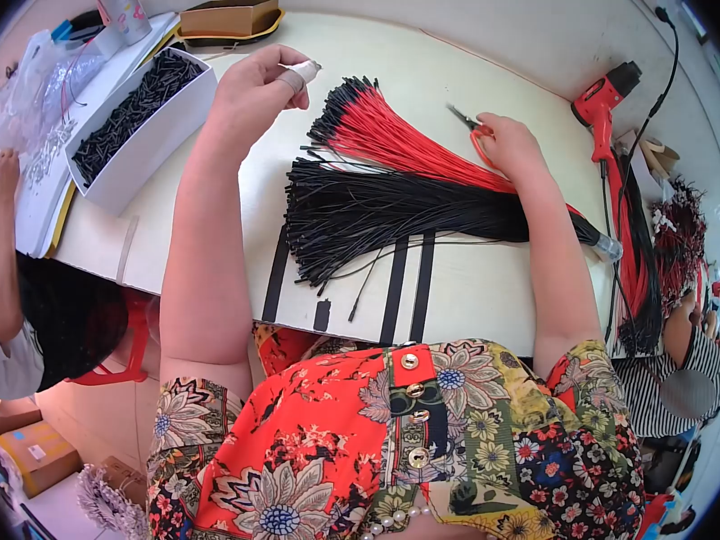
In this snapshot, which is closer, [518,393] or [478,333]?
[518,393]

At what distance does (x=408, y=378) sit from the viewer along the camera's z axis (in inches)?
8.33

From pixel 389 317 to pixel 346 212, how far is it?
4.79 inches

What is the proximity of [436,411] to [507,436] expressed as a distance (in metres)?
0.059

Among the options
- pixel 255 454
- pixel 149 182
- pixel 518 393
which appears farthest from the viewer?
pixel 149 182

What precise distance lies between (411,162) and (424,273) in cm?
13.8

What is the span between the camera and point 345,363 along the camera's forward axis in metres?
0.234

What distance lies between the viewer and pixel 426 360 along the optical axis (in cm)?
22.4

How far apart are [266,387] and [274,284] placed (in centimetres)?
11.2

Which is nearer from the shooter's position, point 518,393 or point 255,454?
point 255,454

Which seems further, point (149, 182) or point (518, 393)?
point (149, 182)

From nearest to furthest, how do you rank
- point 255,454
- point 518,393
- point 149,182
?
point 255,454
point 518,393
point 149,182

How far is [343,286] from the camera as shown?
0.294 m

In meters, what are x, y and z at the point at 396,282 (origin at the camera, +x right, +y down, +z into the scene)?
(0.041, 0.014, 0.306)

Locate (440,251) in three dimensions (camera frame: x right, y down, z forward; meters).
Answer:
(0.096, -0.022, 0.321)

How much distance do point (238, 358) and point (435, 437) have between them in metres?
0.203

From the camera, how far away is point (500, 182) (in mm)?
328

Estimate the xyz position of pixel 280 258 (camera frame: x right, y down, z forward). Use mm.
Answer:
(-86, -13, 291)

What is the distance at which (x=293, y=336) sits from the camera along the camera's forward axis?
0.464 m

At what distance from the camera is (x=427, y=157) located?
32.0cm

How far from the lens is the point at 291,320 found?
28.1cm

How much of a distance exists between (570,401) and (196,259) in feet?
1.144

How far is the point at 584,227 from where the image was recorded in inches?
12.93
